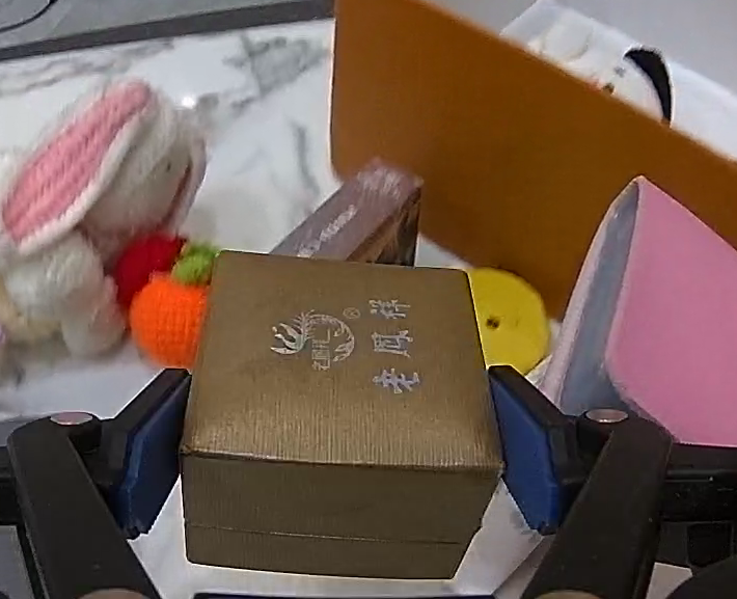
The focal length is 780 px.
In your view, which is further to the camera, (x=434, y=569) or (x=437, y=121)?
(x=437, y=121)

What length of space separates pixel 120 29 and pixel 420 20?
93.6 cm

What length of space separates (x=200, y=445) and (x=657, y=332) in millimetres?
90

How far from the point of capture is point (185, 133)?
0.284m

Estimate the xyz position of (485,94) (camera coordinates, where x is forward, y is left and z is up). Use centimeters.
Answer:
(26.7, -4.2, 7.2)

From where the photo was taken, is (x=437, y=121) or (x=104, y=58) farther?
(x=104, y=58)

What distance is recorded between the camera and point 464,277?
16.4cm

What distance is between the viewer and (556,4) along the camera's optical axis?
455 mm

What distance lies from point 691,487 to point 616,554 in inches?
1.04

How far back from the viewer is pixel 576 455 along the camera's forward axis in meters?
0.110

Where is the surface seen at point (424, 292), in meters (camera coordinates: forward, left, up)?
(0.160, -0.011, 0.001)

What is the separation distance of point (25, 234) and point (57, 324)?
0.170ft

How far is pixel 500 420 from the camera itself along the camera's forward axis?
13.7 centimetres

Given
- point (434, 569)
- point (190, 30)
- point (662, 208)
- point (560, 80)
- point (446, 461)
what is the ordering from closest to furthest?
point (446, 461)
point (434, 569)
point (662, 208)
point (560, 80)
point (190, 30)

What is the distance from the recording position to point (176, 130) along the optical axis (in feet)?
0.915

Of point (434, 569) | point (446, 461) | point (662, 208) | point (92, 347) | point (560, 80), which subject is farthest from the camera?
point (92, 347)

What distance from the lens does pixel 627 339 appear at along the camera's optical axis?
144mm

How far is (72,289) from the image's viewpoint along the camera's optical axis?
10.28 inches

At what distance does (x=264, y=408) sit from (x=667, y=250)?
0.311ft

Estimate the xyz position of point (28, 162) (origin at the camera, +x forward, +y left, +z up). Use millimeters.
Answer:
(252, 120, 46)

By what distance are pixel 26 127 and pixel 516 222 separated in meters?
0.258

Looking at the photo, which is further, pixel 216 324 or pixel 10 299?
pixel 10 299

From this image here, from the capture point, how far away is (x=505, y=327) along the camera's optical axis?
30.1 cm
